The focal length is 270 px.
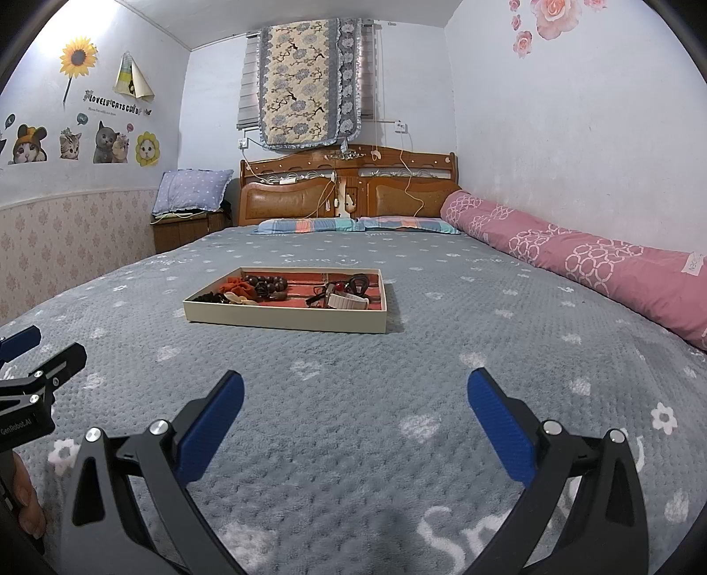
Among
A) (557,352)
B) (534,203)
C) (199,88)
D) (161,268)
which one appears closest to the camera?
(557,352)

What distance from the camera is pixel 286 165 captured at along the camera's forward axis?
2029 millimetres

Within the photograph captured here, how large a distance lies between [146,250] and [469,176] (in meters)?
2.62

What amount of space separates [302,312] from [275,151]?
212.2cm

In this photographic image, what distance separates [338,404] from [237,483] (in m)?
0.12

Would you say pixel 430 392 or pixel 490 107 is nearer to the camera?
pixel 430 392

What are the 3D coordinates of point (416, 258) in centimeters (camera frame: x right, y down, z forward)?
(20.7, -10.7, 89.8)

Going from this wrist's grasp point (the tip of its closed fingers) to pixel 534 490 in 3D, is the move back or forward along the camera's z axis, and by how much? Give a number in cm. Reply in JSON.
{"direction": "back", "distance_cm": 8.9}

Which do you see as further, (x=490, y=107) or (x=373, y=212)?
(x=373, y=212)

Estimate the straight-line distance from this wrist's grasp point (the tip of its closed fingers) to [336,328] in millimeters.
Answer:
256

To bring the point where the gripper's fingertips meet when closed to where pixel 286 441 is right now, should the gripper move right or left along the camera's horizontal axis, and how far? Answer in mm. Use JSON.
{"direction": "left", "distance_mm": 55}

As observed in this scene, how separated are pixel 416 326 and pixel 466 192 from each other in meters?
1.72

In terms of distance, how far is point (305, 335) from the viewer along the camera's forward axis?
1.224 feet

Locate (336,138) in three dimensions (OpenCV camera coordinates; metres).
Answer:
(-0.135, -1.170, 1.865)

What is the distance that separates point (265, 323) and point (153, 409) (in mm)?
213

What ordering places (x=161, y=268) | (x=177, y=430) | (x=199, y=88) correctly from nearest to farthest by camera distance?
(x=177, y=430) < (x=161, y=268) < (x=199, y=88)

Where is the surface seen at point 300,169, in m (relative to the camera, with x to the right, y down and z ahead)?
(-0.441, -0.981, 2.036)

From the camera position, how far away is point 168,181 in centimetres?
179.0

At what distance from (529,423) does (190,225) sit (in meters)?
2.21

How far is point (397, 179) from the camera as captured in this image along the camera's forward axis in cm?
200.7

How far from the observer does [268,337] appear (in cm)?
36.3

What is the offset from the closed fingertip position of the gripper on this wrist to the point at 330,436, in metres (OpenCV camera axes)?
(-0.021, 0.082, 0.070)

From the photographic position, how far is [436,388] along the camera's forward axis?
0.849 feet

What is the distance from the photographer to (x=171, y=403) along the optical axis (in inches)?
8.43

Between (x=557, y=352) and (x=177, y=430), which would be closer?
(x=177, y=430)

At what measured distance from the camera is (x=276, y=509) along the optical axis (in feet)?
0.41

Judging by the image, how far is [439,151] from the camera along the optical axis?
201.0cm
